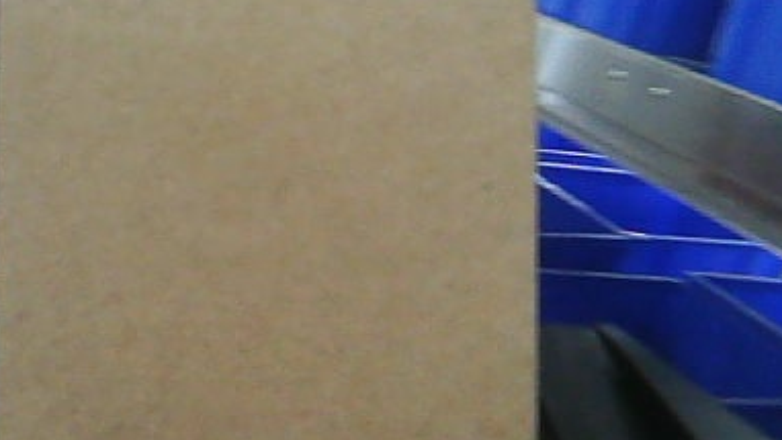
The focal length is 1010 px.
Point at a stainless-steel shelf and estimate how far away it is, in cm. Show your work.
Pixel: (703, 144)
Opposite edges: (701, 209), (763, 101)
Apparent size = sqrt((763 - 701)^2 + (209 - 101)^2) = 125 px
Actual size: about 10.8 cm
Depth = focal length * actual size / apparent size = 1010 * 10.8 / 125 = 87.3 cm
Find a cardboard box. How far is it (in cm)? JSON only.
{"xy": [271, 134], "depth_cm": 8.7}
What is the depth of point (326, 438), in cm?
8.6
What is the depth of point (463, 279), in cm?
8.7
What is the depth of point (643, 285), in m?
1.538
